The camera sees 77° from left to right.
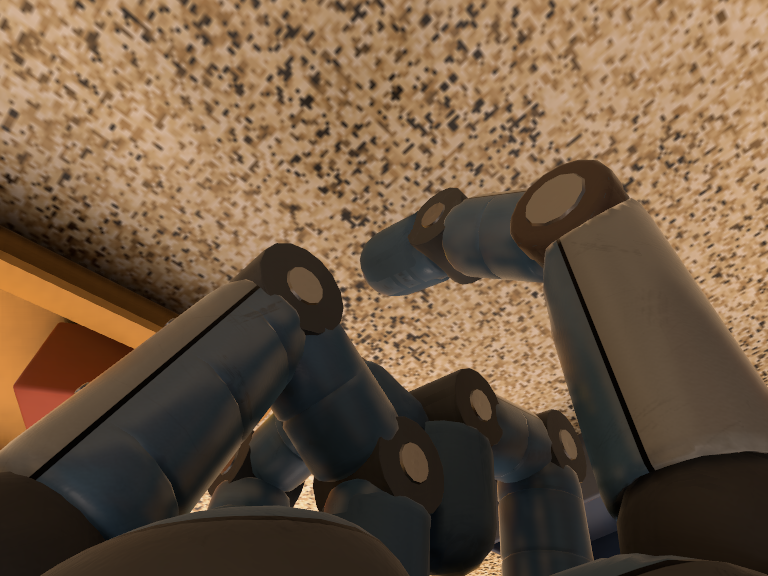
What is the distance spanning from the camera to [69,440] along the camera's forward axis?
0.180 feet

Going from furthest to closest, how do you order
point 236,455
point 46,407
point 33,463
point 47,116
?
point 46,407
point 47,116
point 236,455
point 33,463

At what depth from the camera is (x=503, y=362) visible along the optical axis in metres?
0.26

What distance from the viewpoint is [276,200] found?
19.7cm

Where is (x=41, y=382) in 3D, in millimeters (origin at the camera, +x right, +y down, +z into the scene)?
(-141, 39, 197)

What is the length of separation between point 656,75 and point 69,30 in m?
0.20

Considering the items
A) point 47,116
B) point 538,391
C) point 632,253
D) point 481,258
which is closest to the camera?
point 632,253

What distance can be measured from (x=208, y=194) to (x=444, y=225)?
113mm

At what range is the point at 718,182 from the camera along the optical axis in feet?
0.66

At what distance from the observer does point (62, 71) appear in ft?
0.54

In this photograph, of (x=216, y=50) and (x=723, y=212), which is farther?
(x=723, y=212)

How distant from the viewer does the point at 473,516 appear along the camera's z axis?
9.7cm

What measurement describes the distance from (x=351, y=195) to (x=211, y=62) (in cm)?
6.8

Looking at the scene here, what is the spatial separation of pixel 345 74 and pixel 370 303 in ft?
0.34

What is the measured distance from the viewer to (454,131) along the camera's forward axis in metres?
0.18

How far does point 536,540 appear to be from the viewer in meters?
0.12

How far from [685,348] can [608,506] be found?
22 millimetres

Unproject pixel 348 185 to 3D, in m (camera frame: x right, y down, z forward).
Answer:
(-0.014, -0.041, 0.194)

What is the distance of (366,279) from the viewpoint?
0.496 ft

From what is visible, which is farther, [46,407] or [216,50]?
[46,407]

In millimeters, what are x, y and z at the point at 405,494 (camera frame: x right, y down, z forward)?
(4, 38, 89)

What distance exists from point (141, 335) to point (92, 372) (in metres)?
0.03
